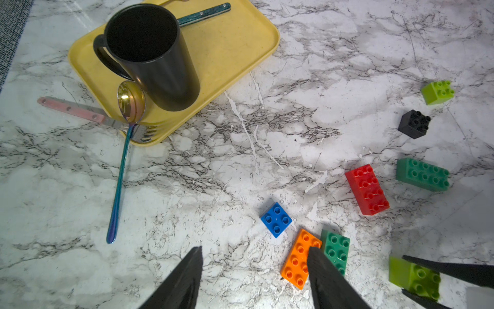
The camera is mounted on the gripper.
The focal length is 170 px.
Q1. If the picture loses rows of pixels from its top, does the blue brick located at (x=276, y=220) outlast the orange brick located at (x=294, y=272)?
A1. no

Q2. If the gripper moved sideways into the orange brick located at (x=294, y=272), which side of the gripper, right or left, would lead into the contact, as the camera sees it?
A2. right

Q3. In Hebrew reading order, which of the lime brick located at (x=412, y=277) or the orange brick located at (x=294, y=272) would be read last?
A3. the orange brick

